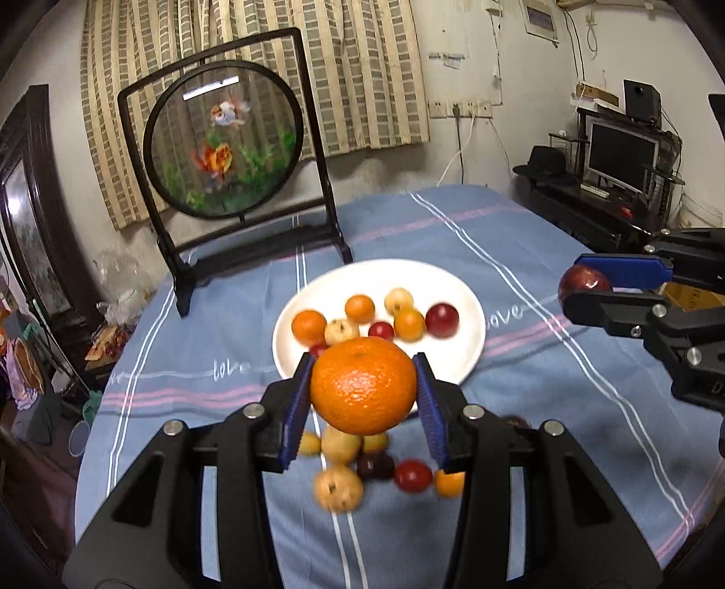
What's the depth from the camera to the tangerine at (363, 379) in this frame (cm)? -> 9.4
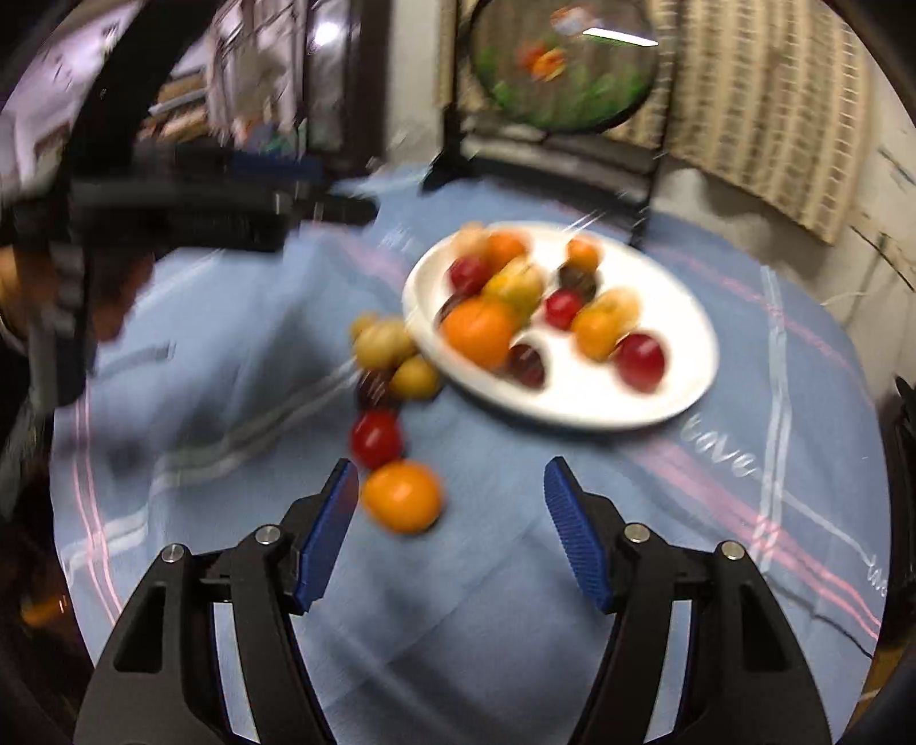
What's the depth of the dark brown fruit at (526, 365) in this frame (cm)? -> 20.5
